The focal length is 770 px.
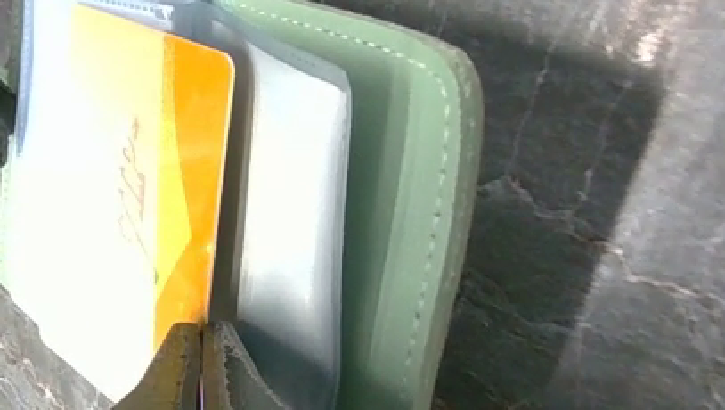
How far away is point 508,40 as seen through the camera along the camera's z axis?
118mm

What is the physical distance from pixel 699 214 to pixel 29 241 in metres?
0.16

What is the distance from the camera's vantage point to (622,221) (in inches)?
4.37

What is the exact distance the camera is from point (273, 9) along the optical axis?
0.14 metres

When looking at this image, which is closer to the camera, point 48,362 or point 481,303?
point 481,303

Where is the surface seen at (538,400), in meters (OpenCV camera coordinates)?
(0.026, 0.029, 0.121)

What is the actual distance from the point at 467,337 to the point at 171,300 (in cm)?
5.9

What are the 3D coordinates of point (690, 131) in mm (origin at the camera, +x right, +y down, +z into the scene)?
(39, -9, 105)

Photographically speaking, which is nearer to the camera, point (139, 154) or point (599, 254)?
point (599, 254)

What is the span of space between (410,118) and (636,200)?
0.105ft

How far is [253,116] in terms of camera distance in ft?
0.45

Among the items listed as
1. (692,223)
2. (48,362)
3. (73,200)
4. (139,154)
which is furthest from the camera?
(48,362)

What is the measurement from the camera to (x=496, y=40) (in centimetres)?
11.9

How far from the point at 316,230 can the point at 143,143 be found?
48 millimetres

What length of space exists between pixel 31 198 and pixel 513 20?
13.3 cm

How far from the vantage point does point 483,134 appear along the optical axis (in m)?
0.12

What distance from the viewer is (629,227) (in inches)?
4.35

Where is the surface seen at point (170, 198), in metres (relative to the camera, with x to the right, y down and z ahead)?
(-0.038, -0.001, 0.148)

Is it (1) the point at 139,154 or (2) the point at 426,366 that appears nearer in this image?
(2) the point at 426,366

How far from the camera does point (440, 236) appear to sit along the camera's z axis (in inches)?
4.56

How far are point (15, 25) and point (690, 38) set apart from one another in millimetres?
170

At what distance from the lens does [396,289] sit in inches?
4.75

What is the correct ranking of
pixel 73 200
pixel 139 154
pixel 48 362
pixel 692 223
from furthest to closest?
pixel 48 362
pixel 73 200
pixel 139 154
pixel 692 223
